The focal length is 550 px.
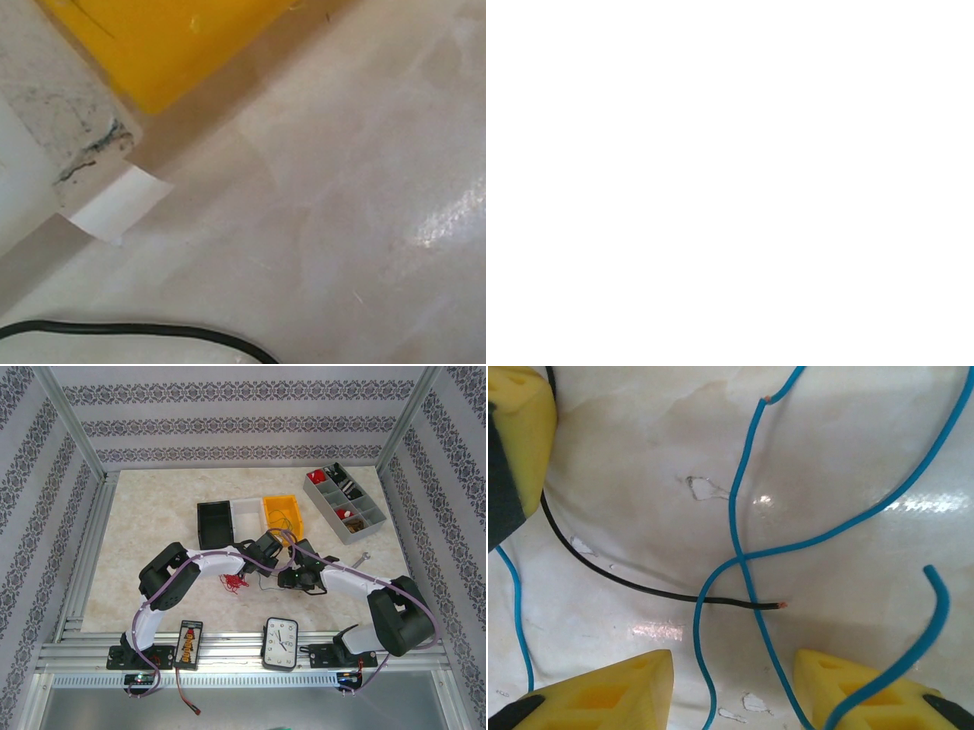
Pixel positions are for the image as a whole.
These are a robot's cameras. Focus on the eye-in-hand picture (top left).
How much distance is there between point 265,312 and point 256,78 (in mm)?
43

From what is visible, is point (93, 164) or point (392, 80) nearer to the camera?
point (93, 164)

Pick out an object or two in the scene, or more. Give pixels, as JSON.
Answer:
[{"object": "black cable", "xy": [74, 328]}]

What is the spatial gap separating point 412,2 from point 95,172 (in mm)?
68

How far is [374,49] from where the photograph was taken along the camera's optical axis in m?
0.104

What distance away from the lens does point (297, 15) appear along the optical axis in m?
0.107

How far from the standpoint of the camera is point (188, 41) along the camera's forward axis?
2.79 inches

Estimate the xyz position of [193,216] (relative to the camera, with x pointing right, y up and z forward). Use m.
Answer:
(-0.009, -0.006, 0.102)

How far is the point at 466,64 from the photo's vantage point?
10.1cm

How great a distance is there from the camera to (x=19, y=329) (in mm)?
101

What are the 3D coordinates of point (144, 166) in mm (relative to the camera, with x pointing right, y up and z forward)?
(-18, 3, 105)

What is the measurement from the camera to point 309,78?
0.342 feet

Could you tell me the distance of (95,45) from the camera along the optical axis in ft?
0.216

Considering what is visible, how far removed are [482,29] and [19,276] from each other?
0.320 ft

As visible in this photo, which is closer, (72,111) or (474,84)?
(72,111)

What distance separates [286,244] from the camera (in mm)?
99

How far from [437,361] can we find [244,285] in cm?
3.7
